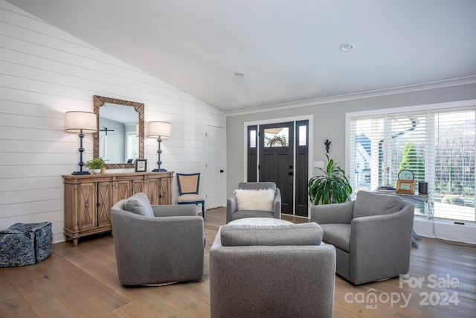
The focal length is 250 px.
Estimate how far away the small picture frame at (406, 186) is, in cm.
382.8
